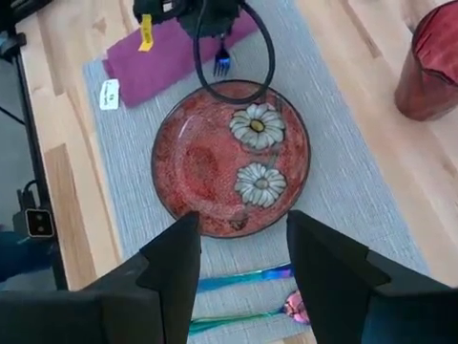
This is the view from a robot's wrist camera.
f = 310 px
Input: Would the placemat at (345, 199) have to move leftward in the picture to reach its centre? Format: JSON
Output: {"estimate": "yes"}
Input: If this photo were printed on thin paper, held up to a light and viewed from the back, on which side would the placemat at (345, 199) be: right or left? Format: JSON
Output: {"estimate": "left"}
